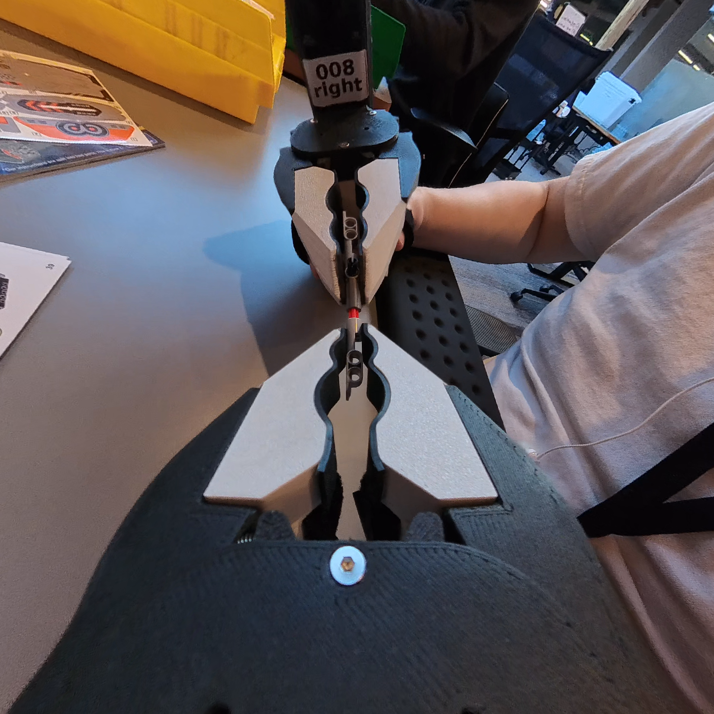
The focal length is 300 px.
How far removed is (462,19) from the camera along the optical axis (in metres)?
0.710

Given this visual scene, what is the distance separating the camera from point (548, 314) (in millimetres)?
289

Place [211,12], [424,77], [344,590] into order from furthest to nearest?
[424,77] → [211,12] → [344,590]

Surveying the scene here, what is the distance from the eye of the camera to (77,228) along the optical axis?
20.4 cm

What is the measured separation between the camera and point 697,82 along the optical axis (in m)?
4.085

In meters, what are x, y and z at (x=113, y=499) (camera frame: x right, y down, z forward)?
(-0.111, 0.065, 0.137)

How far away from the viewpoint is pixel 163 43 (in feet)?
1.011

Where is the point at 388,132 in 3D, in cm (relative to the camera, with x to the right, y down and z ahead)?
(2.0, -14.3, 19.1)

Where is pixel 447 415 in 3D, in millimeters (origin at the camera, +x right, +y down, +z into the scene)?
(26, 17, 85)

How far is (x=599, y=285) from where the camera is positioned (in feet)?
0.832

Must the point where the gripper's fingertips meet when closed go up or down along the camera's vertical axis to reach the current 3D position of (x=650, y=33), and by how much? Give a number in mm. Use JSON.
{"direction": "up", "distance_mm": 4811}

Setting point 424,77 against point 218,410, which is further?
point 424,77

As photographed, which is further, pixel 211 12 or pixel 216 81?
pixel 216 81

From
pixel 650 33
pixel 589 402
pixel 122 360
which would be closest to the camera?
pixel 122 360

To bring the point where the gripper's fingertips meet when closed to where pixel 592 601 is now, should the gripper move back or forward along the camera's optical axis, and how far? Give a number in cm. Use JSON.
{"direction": "back", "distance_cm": 10.4}

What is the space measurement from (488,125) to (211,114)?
1.001 meters

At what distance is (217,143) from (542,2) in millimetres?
6384

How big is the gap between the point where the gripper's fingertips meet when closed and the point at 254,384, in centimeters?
8.5

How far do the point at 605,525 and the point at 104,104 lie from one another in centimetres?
52.9

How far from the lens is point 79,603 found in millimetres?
117

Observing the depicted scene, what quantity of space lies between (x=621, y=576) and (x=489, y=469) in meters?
0.205

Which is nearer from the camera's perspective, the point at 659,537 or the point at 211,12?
the point at 659,537

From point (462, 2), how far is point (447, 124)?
0.237 meters

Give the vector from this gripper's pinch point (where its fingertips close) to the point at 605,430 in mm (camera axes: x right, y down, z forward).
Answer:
(174, 66, 56)

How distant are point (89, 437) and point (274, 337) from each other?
0.115 m

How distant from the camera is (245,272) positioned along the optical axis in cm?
24.3

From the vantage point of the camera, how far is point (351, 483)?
0.184m
